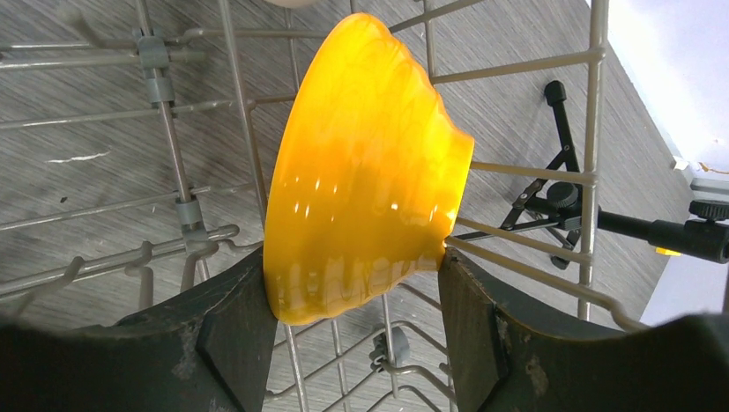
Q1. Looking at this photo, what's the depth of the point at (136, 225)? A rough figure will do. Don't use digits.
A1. Twenty-one centimetres.

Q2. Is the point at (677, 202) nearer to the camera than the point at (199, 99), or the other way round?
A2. The point at (199, 99).

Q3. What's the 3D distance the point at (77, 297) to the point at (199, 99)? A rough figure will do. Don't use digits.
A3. Twelve centimetres.

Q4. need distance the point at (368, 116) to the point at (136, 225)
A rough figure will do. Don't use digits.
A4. Sixteen centimetres.

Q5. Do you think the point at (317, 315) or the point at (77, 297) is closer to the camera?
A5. The point at (317, 315).

